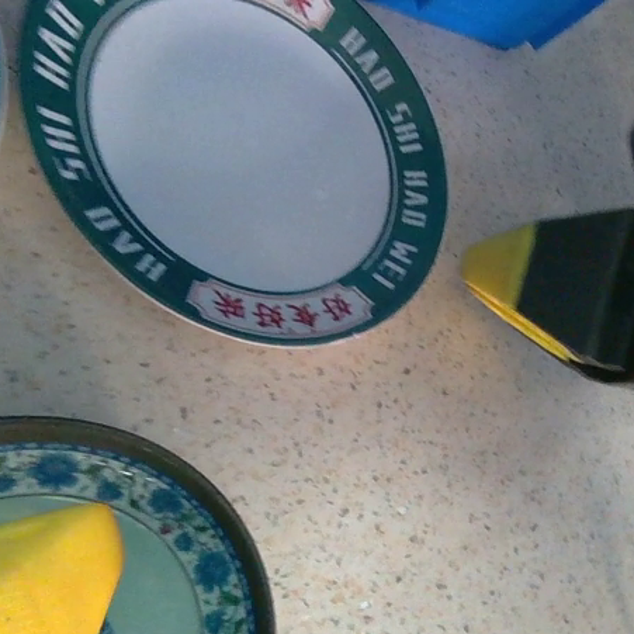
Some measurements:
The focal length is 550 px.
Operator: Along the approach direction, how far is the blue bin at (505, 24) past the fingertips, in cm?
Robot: Still 30.7 centimetres.
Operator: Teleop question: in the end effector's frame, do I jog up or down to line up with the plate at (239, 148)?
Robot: In gripper coordinates, pointing straight at the plate at (239, 148) requires the gripper to move up.
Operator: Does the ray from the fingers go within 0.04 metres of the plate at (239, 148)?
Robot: no
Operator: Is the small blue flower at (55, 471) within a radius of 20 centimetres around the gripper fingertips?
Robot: yes
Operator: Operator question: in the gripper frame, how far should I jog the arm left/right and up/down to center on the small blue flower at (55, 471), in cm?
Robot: You'd move 10.0 centimetres left and 3.8 centimetres down.
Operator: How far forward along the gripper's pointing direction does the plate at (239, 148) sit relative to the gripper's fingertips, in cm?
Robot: Approximately 16.9 centimetres.
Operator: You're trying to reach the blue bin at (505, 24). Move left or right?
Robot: I'm going with right.
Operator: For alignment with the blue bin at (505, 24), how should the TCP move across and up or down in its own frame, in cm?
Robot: The gripper should go 6.9 centimetres right and 9.2 centimetres up.
